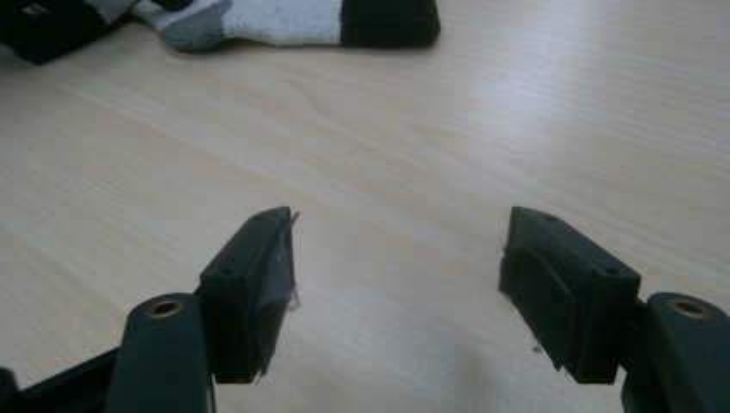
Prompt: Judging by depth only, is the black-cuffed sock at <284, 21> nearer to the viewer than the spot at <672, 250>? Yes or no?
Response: no

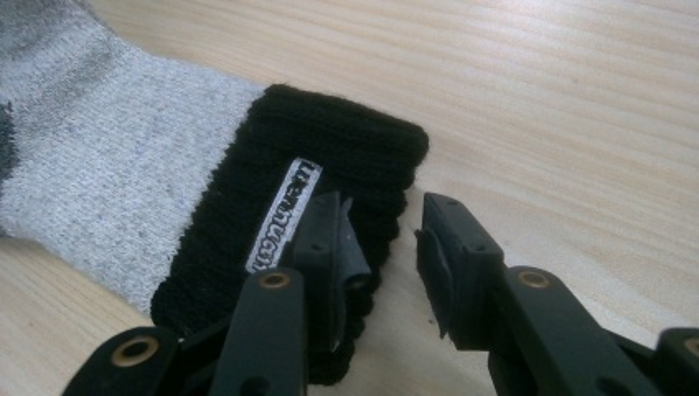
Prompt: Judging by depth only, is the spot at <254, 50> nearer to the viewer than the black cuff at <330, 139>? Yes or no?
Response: no

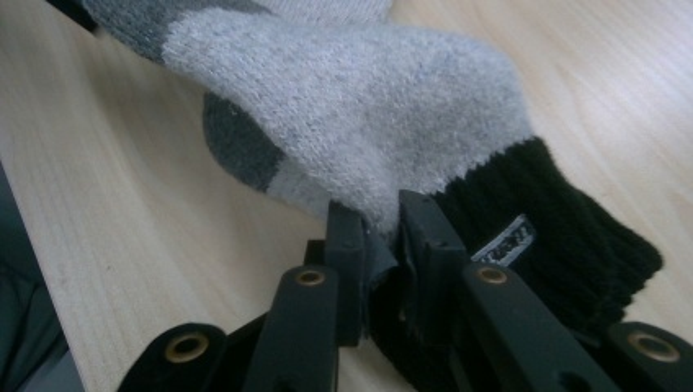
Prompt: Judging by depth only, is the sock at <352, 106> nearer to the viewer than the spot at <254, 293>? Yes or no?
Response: yes

